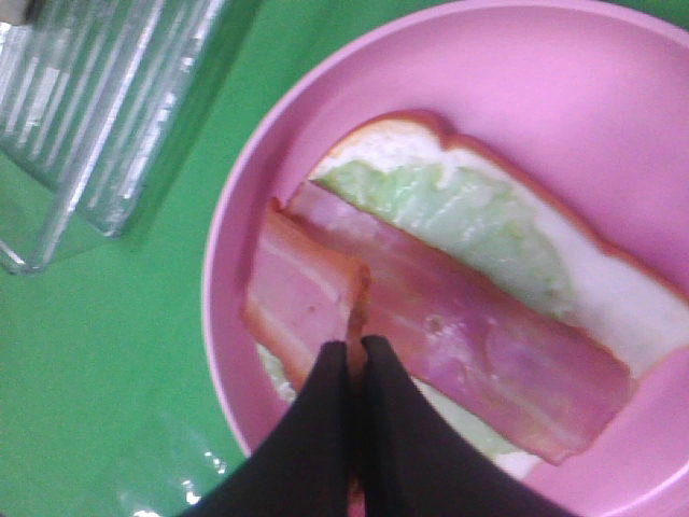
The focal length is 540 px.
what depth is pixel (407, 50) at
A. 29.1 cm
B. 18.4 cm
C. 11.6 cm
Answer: B
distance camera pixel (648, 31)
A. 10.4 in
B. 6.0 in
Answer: B
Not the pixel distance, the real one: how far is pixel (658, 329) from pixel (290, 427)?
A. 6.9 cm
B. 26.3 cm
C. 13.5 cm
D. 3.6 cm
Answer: C
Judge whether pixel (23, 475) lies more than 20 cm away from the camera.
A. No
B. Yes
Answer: B
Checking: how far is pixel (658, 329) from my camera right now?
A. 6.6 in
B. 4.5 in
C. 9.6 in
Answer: A
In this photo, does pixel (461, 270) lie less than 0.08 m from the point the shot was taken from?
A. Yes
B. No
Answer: B
